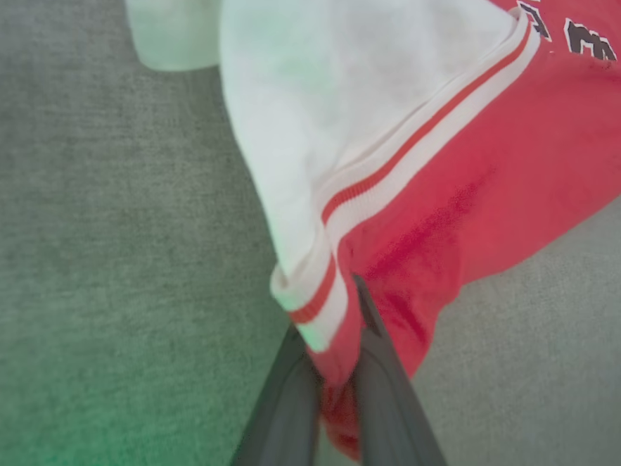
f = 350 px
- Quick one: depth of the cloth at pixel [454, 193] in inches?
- 4.8 inches
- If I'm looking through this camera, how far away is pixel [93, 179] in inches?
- 3.2 inches
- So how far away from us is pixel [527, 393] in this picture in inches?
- 4.9 inches
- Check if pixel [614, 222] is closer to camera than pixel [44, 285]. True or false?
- false
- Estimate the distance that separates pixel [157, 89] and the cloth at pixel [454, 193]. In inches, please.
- 3.9 inches
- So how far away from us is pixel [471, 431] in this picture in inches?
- 4.5 inches
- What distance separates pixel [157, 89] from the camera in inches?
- 3.6 inches
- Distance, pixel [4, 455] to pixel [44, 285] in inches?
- 1.3 inches
